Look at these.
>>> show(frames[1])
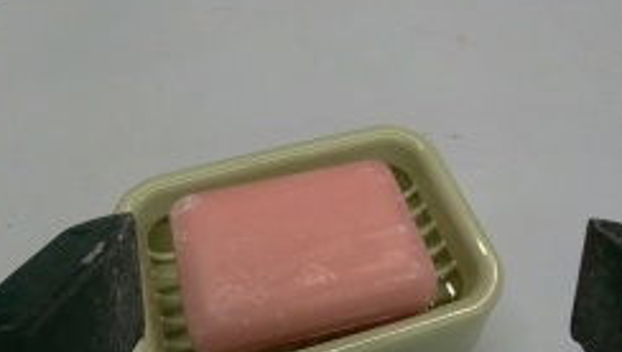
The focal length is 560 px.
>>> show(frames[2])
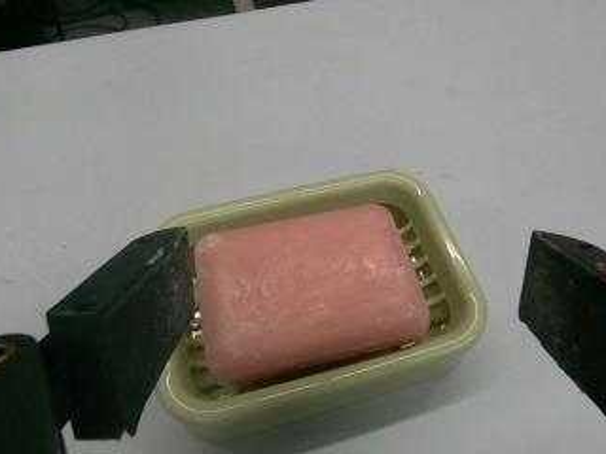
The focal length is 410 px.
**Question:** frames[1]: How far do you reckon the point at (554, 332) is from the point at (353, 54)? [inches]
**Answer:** 6.5 inches

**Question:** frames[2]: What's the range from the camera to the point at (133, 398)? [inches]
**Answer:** 2.8 inches

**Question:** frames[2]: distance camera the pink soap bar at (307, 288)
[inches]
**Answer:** 5.5 inches

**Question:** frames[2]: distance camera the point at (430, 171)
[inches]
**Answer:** 8.8 inches

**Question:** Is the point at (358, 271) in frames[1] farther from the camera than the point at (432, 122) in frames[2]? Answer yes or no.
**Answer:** no

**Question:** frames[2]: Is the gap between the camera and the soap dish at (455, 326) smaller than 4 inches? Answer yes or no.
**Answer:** no

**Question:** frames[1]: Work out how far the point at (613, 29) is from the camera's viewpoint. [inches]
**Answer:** 12.2 inches

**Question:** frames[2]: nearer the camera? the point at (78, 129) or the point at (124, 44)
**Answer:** the point at (78, 129)

